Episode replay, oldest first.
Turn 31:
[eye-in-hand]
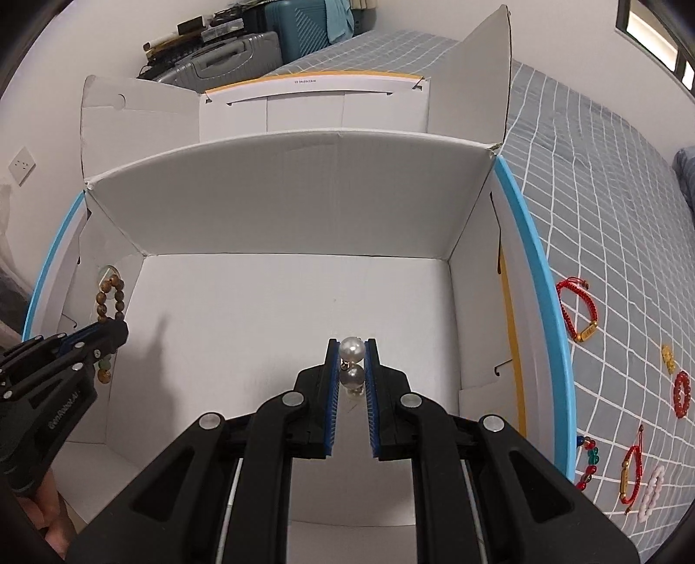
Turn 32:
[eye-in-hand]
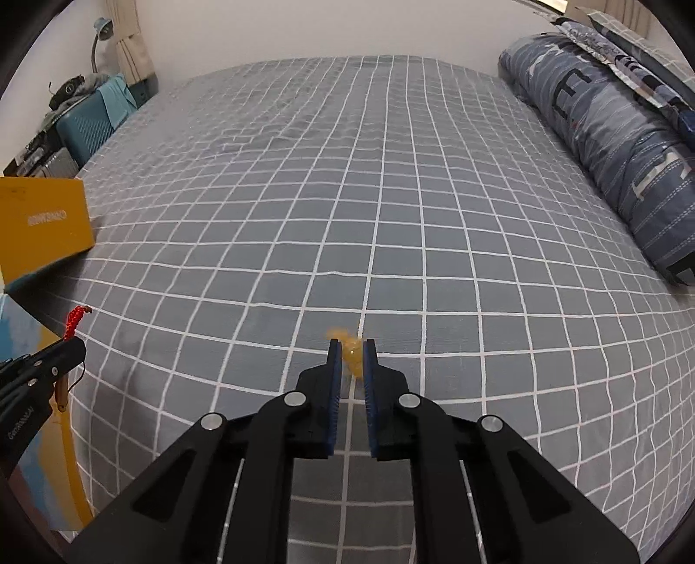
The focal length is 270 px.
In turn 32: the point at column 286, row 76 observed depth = 63 centimetres
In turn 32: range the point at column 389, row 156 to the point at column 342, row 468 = 40 centimetres
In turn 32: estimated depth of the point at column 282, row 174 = 35 centimetres
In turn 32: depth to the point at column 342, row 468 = 14 centimetres
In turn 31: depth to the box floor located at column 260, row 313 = 21 centimetres
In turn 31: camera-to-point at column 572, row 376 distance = 7 centimetres
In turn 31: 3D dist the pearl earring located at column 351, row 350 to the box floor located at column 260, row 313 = 13 centimetres
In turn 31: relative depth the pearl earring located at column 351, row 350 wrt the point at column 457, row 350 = -8 centimetres
